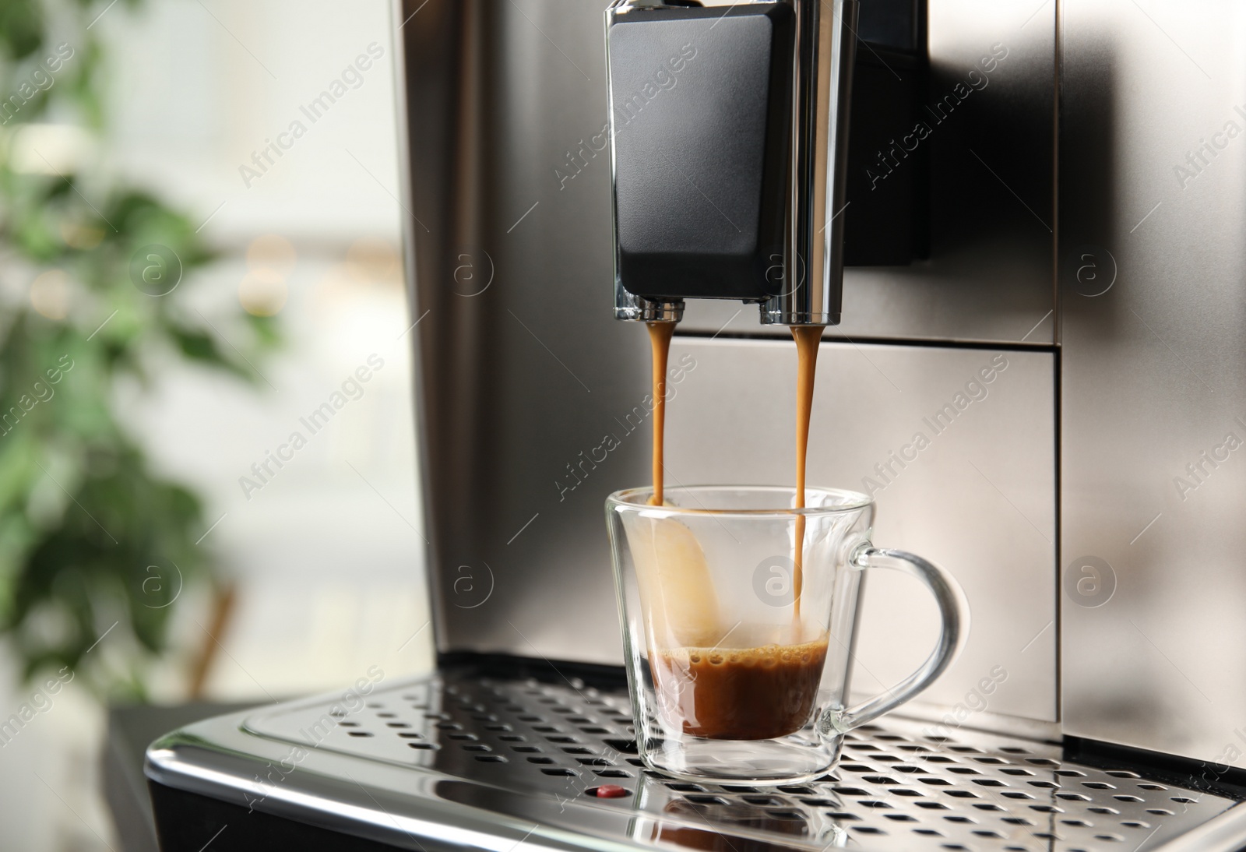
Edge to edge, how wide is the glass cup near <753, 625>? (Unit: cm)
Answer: I'd say 8.4 cm.
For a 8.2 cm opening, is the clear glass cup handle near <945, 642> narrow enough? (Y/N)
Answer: Y
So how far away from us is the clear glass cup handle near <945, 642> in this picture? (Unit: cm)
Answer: Depth: 45.9 cm.
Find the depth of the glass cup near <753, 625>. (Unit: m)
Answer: Roughly 0.462 m from the viewpoint.
